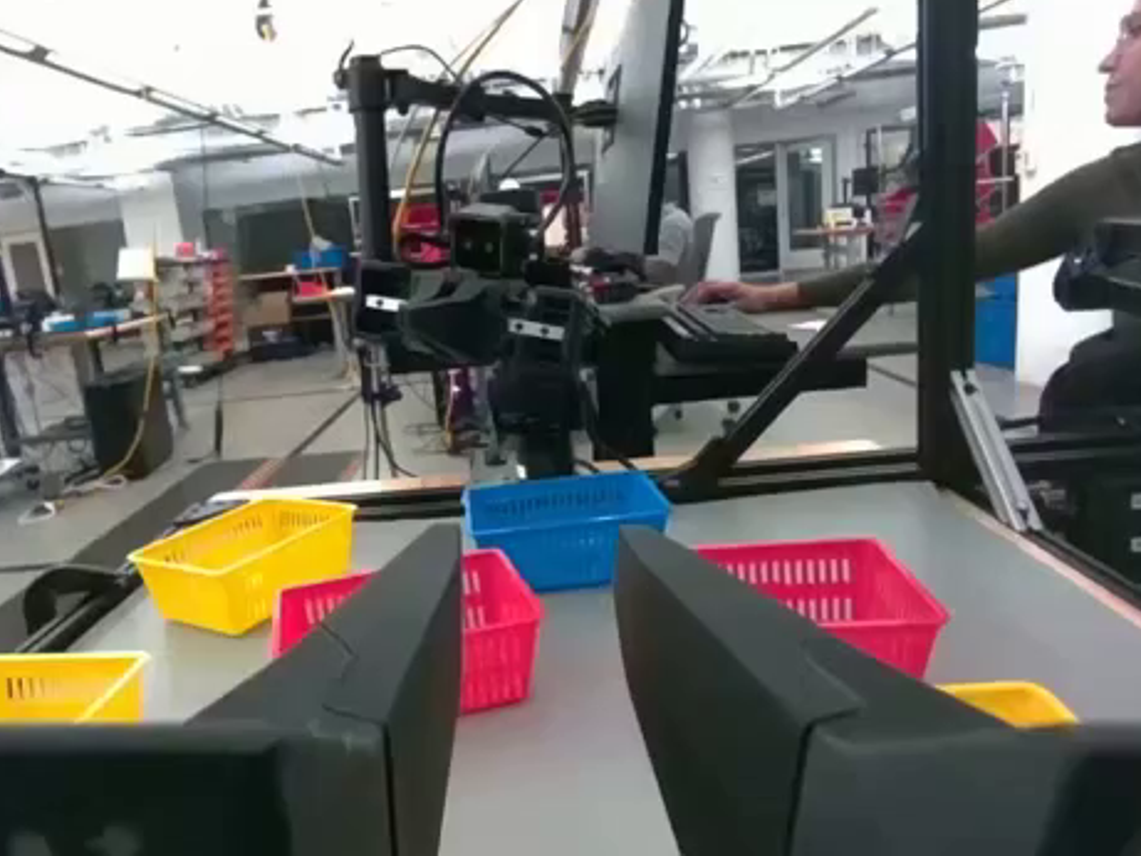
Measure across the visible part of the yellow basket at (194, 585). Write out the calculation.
True size ≈ 17.4 cm
Edge pixels: (156, 605), (350, 523)
Size in the image = √((350 − 156)² + (605 − 523)²) = 211 px
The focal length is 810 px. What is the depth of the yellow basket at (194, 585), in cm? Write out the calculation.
Distance = focal length × true size / size in the image = 810 × 17.4 / 211 = 66.8 cm
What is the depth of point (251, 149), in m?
4.750
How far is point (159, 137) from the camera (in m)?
4.624
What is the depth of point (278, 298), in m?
4.914
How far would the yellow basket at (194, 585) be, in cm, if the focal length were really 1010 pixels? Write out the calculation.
Distance = focal length × true size / size in the image = 1010 × 17.4 / 211 = 83.3 cm
